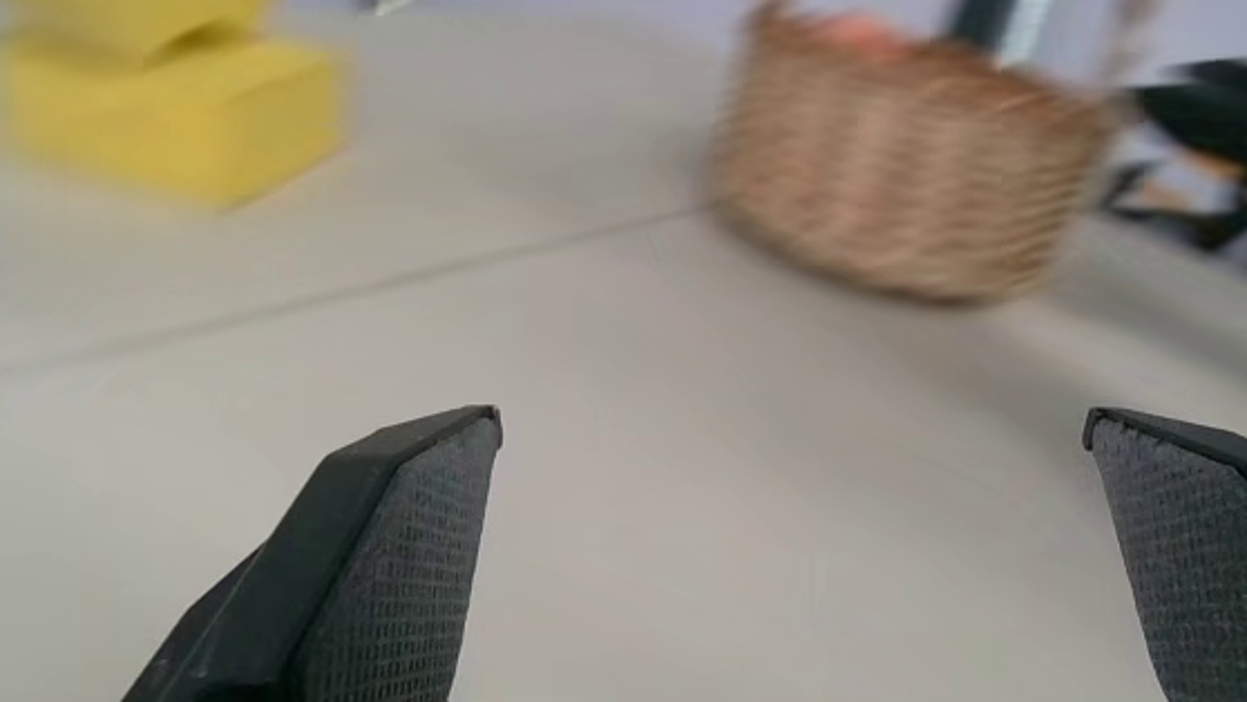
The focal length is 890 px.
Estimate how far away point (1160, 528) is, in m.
0.089
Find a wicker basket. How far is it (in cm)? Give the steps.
Location: (926, 171)
Edges: (751, 15), (1093, 171)
Size in pixels = √((1093 − 751)² + (171 − 15)²) = 376 px
True size ≈ 16.9 cm
Depth = focal length × true size ÷ size in pixels = 890 × 16.9 ÷ 376 = 40.0 cm
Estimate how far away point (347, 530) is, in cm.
6.7
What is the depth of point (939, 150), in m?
0.375
